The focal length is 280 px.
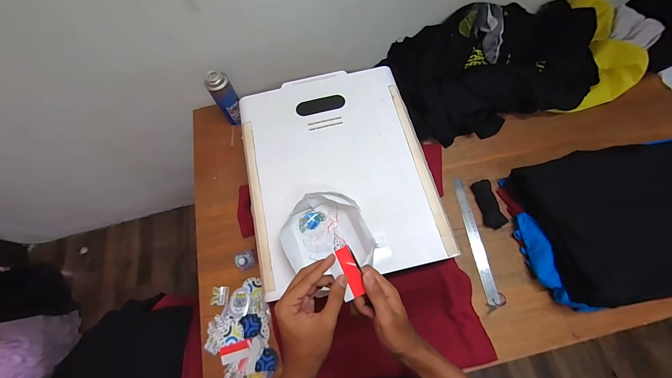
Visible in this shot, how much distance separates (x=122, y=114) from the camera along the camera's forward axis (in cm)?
136.4

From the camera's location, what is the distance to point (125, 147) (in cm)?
146.0

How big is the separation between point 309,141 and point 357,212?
225mm

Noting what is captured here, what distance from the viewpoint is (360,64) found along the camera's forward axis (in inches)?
35.40

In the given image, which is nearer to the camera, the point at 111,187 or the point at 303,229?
the point at 303,229

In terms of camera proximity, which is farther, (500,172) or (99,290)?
(99,290)

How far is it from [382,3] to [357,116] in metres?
0.387

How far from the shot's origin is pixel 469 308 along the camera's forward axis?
2.111 feet

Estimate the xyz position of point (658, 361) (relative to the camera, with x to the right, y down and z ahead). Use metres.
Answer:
(1.426, 0.761, 1.252)

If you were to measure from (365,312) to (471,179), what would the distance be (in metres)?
0.555

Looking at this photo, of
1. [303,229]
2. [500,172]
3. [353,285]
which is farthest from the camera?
[500,172]

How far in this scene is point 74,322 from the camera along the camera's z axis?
57.42 inches

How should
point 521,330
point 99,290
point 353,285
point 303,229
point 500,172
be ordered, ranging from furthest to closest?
point 99,290 → point 500,172 → point 521,330 → point 303,229 → point 353,285

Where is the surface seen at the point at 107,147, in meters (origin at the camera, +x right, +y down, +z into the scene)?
(-1.152, -0.207, 1.428)

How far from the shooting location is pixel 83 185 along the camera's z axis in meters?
1.479

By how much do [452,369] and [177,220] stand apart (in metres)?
1.675

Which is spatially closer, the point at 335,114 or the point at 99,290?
the point at 335,114

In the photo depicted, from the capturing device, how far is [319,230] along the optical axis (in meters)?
0.585

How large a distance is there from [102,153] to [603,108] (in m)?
2.055

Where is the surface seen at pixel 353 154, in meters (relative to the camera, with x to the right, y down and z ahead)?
(0.040, -0.078, 0.648)

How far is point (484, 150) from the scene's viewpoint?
82.8 cm

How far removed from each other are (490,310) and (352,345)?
33.5cm

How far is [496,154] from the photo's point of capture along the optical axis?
82.2 cm
